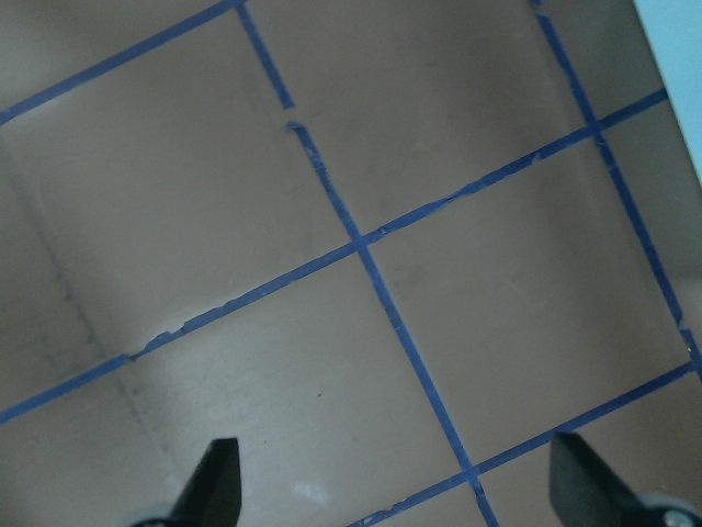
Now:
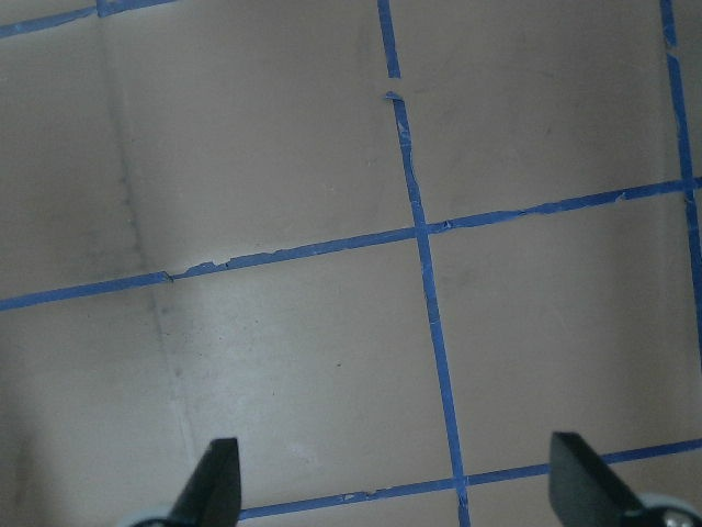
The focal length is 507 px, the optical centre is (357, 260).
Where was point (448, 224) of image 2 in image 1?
[382, 230]
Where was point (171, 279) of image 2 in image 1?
[132, 359]
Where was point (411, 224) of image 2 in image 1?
[348, 240]
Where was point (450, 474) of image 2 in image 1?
[458, 469]
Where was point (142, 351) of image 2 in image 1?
[124, 438]
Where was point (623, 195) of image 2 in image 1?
[538, 156]
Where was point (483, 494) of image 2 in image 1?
[495, 479]
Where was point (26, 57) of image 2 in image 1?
out of view
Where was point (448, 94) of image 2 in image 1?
[345, 109]
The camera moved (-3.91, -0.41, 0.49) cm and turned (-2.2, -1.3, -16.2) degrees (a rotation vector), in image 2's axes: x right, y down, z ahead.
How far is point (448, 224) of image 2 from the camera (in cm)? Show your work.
Same point in image 1: (382, 230)
Lens distortion: small
With the camera's turn undone = (382, 230) rotated by (2.2, 1.3, 16.2) degrees = (404, 220)
Disparity in x = 404 - 448 = -44 px
Pixels from centre = 404 - 357 = 47 px
Depth = (focal length * move right - pixels from centre * move ahead) / disparity = (507 * (-3.91) - 47 * 0.49) / (-44) = (-1982.37 - 23.03) / (-44) = -2005.4 / (-44) = 45.6 cm
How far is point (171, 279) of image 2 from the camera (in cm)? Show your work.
Same point in image 1: (132, 359)
Lens distortion: small
With the camera's turn undone = (132, 359) rotated by (2.2, 1.3, 16.2) degrees = (131, 274)
Disparity in x = 131 - 171 = -40 px
Pixels from centre = 131 - 357 = -226 px
Depth = (focal length * move right - pixels from centre * move ahead) / disparity = (507 * (-3.91) - (-226) * 0.49) / (-40) = (-1982.37 - (-110.74)) / (-40) = -1871.63 / (-40) = 46.8 cm
